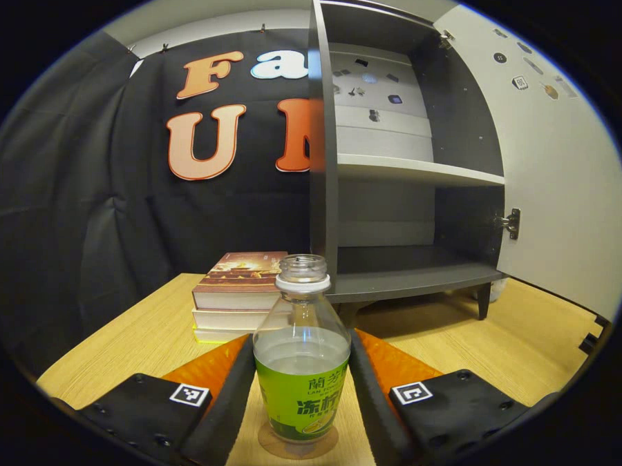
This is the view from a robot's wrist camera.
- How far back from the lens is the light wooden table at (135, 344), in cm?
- Approximately 26.2 centimetres.
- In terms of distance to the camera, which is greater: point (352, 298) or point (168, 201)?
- Point (168, 201).
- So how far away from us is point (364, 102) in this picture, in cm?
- Approximately 52.5 centimetres.
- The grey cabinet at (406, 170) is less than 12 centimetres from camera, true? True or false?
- False.
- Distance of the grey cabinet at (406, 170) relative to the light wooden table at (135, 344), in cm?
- Approximately 57.6 centimetres.
